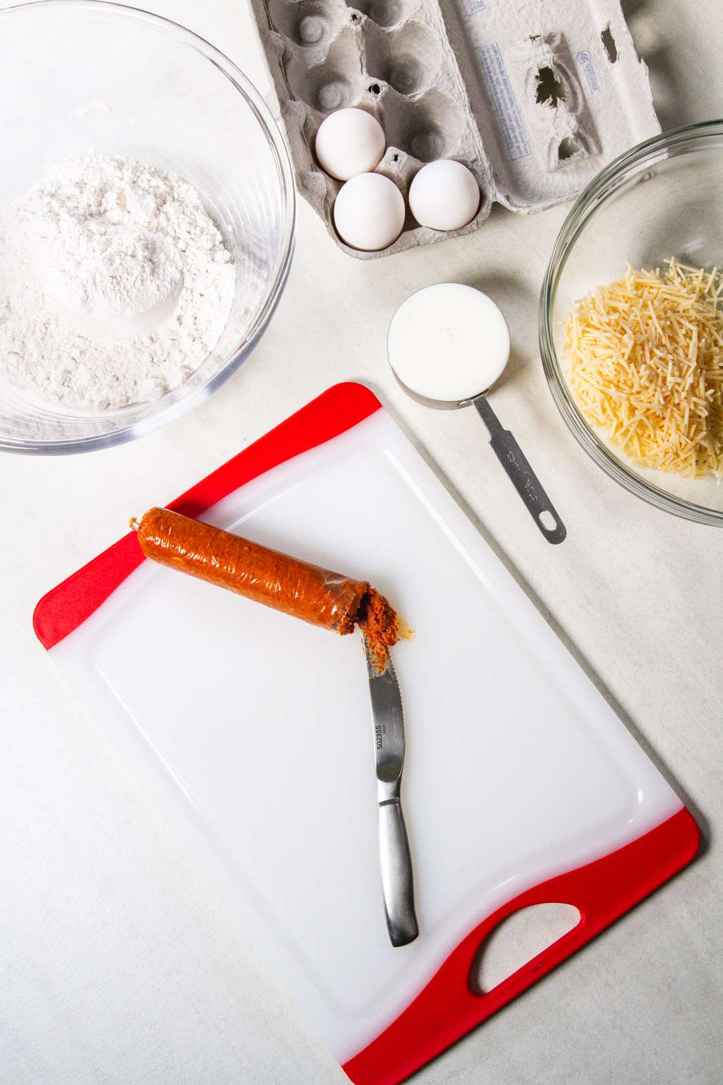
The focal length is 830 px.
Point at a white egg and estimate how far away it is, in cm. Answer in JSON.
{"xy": [369, 211], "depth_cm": 52.0}
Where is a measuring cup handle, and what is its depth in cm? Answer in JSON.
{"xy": [528, 485], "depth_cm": 55.9}
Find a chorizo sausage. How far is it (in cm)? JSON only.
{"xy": [253, 570], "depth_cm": 51.9}
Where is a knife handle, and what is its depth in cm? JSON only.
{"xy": [397, 873], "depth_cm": 53.7}
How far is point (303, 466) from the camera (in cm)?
57.7
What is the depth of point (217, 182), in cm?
57.6
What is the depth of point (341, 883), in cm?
55.0
